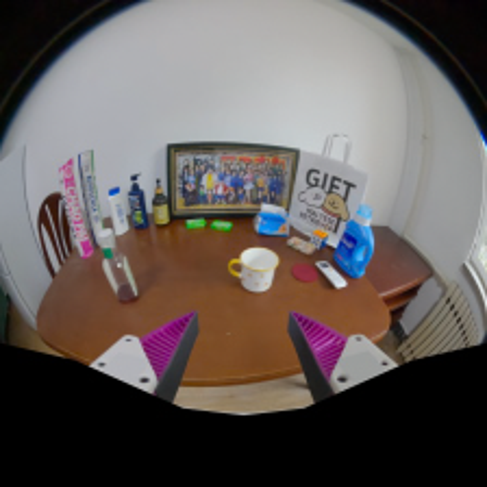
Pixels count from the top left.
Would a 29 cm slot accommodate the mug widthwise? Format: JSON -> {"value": true}
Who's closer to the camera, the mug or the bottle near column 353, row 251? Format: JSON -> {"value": "mug"}
